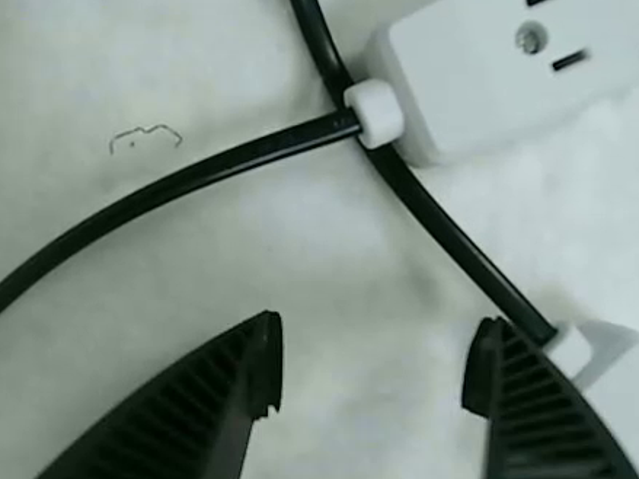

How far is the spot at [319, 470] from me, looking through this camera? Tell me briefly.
Depth: 5.5 inches.

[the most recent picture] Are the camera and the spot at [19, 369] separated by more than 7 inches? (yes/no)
No.

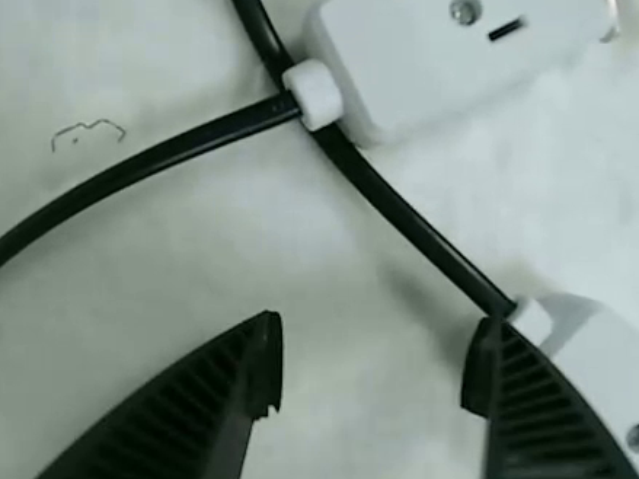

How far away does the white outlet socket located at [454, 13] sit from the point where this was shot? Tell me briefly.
Roughly 4.7 inches.

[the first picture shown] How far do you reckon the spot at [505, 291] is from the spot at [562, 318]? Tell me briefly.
Just about 0.9 inches.

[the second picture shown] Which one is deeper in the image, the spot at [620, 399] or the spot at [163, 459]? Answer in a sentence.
The spot at [620, 399] is the farther one.

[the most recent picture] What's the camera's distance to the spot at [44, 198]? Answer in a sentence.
The camera is 5.1 inches from the spot at [44, 198].

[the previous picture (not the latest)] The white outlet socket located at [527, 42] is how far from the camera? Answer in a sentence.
The depth is 4.8 inches.

